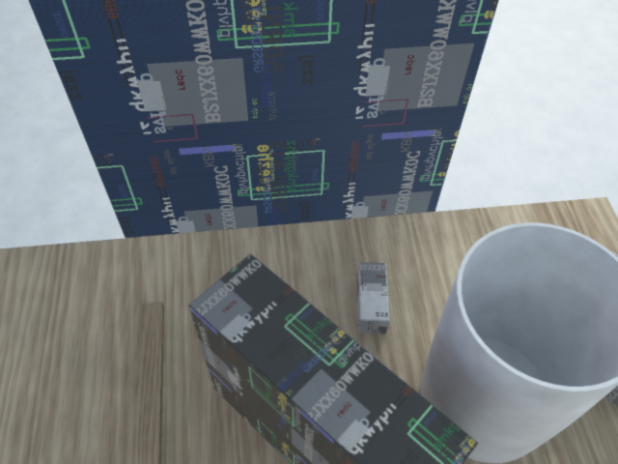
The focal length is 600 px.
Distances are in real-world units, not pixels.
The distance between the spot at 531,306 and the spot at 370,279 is 0.119 m.
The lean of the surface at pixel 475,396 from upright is 1 degree.
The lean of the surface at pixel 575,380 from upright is 2 degrees.
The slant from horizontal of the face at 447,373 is 89 degrees.
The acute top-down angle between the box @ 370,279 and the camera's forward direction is 0 degrees.
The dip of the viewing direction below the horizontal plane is 54 degrees.
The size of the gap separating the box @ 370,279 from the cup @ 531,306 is 0.037 m.
